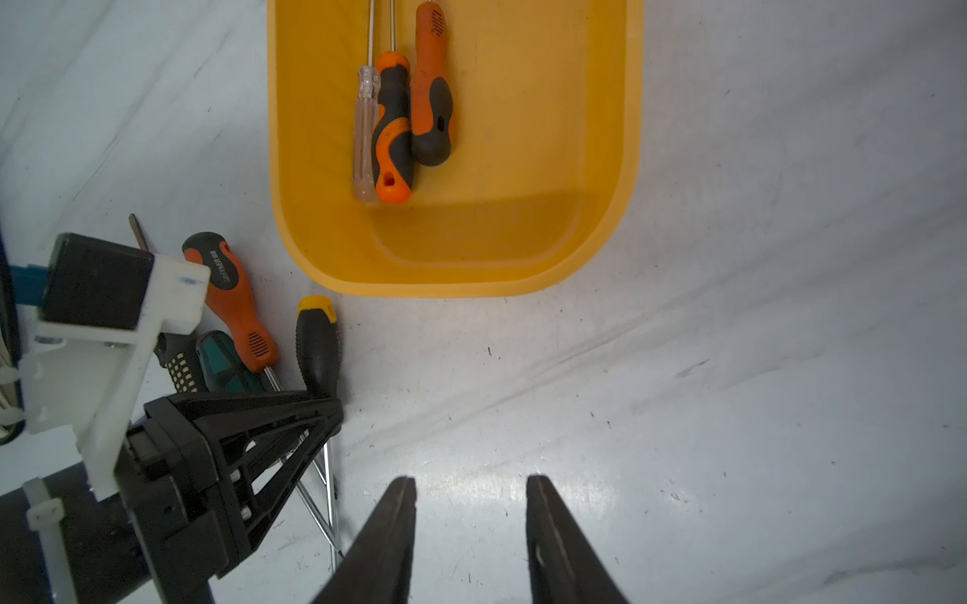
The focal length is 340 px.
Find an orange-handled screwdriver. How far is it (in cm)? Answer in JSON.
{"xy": [431, 116], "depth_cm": 18.0}
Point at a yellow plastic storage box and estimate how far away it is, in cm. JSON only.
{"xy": [511, 215], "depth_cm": 19.4}
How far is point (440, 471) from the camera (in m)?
0.213
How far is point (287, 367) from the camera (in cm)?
24.5
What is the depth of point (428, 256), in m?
0.210
